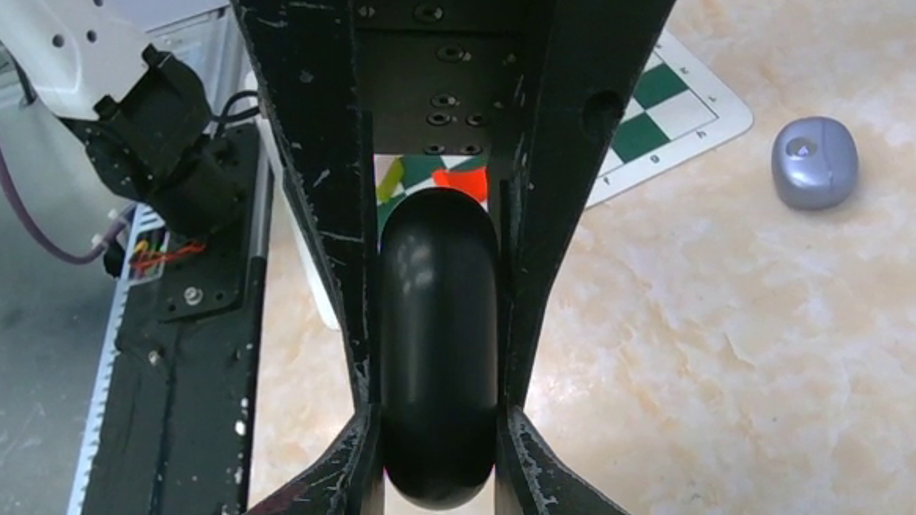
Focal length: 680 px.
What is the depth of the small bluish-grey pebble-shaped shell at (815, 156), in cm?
43.7
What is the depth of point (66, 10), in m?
0.386
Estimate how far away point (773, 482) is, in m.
0.351
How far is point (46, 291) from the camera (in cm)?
57.1
